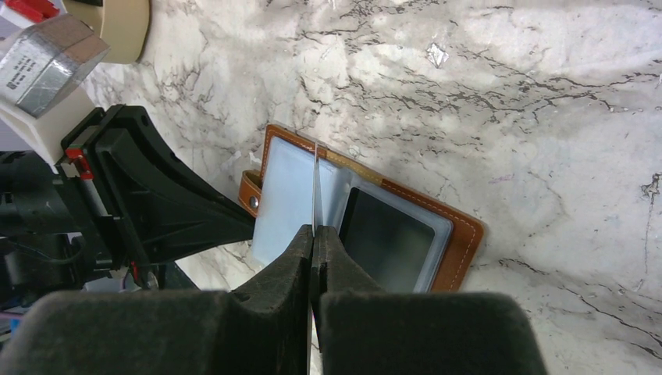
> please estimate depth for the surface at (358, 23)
about 7.3in
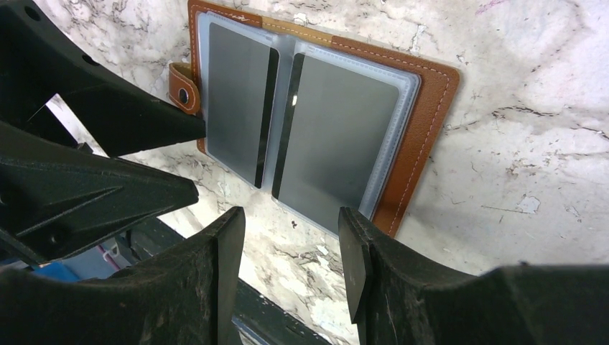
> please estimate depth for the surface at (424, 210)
about 5.9in
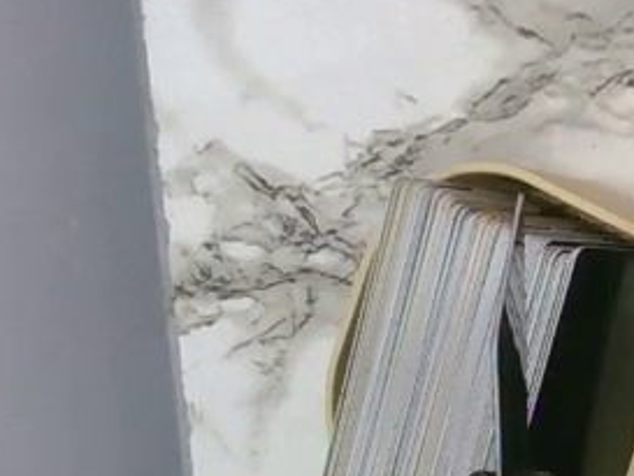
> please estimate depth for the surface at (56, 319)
about 15.4in
